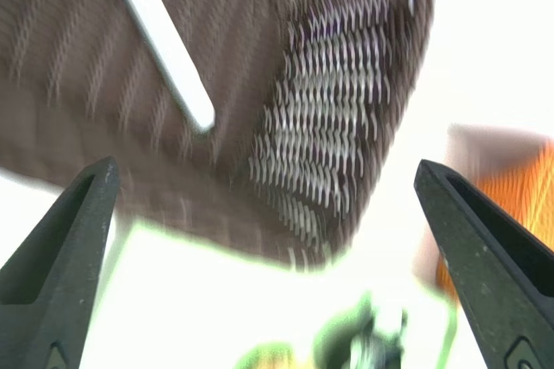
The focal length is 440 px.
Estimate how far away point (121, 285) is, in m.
0.285
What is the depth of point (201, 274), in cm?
31.5
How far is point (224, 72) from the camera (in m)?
0.299
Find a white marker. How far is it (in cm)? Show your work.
Pixel: (159, 33)
Opposite edges: (144, 38), (173, 24)
Apparent size = √((173 - 144)² + (38 - 24)²) = 32 px
True size ≈ 2.1 cm
Depth = focal length × true size / apparent size = 440 × 2.1 / 32 = 28.9 cm
